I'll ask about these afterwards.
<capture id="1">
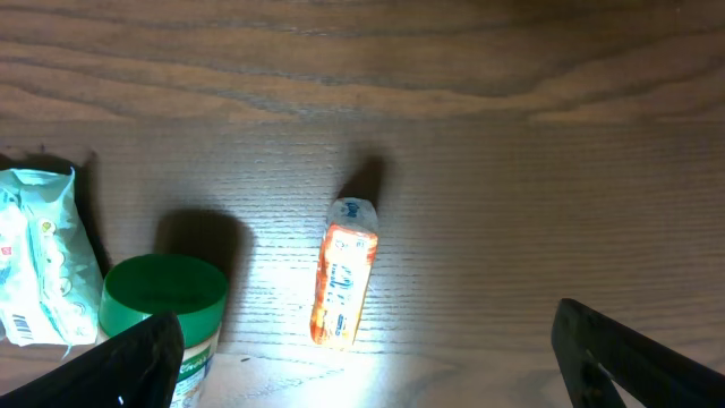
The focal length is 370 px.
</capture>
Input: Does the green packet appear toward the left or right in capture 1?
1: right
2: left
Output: 2
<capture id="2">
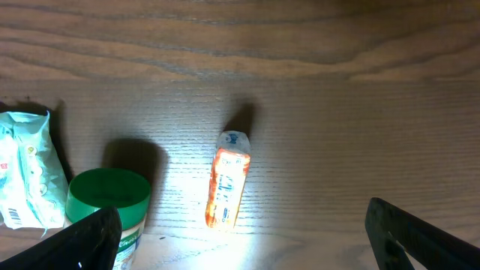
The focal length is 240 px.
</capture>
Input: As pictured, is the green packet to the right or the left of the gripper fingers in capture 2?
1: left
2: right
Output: 1
